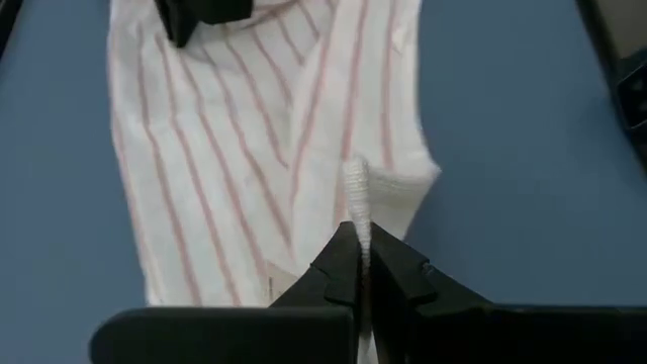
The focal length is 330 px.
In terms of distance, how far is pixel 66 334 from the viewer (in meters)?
0.304

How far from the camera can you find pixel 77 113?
1.320 ft

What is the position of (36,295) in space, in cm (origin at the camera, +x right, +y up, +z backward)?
(-28.7, -10.9, -32.2)

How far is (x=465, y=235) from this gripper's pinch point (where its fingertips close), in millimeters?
208

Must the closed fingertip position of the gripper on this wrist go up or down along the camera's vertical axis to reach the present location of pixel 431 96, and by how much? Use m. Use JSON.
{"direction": "up", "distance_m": 0.113}

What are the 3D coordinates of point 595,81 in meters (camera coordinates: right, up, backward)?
(0.262, 0.102, -0.314)

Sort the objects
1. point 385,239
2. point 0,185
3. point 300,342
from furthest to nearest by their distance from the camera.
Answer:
point 0,185
point 385,239
point 300,342

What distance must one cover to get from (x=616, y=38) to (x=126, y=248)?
0.529 metres

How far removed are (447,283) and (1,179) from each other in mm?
516

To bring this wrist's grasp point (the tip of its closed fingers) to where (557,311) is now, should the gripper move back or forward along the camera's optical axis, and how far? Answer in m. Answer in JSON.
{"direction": "back", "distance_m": 0.075}

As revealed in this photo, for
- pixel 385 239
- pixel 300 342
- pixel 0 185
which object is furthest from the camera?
pixel 0 185

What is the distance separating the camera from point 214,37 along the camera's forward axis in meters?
0.384

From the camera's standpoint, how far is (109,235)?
335 millimetres

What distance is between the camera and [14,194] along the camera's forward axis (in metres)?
0.371

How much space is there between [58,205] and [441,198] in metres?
0.406

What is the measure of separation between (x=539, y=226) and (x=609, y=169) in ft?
0.271

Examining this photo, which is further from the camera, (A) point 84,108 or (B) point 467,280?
(A) point 84,108

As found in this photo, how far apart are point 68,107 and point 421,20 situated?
0.446 meters

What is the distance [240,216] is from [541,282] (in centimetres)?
26.5

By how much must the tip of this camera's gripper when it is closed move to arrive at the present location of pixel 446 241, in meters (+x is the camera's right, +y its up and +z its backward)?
(0.095, -0.029, -0.175)

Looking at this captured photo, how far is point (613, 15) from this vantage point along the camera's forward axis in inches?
12.99

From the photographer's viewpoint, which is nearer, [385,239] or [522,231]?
[385,239]

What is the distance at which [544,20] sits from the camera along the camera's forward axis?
350 mm

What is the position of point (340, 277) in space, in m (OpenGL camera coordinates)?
(0.003, -0.019, -0.068)

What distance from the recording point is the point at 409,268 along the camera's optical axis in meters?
0.072

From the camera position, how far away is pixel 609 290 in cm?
25.1
